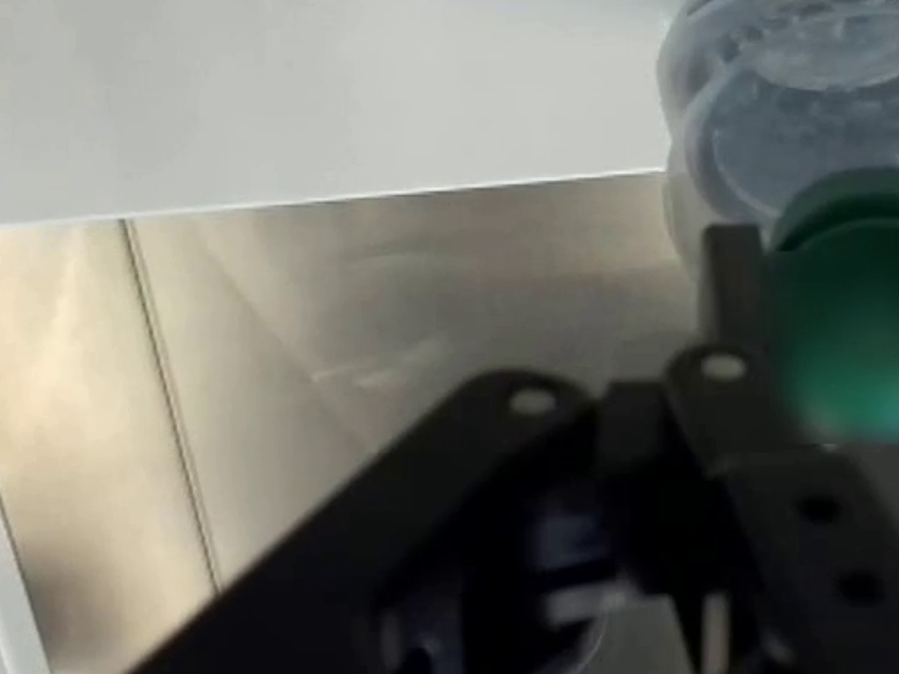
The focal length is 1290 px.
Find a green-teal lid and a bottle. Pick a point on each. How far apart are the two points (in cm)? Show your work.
Green-teal lid: at (884, 308), depth ≈ 16.1 cm
Bottle: at (873, 81), depth ≈ 19.9 cm
Difference in the image plane ≈ 3.2 cm
Depth difference = 19.9 - 16.1 = 3.8 cm
Straight-line distance = √(difference in the image plane² + depth difference²) = √(3.2² + 3.8²) = 5.0 cm
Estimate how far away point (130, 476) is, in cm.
60.6
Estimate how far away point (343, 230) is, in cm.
61.0
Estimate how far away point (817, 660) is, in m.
0.080
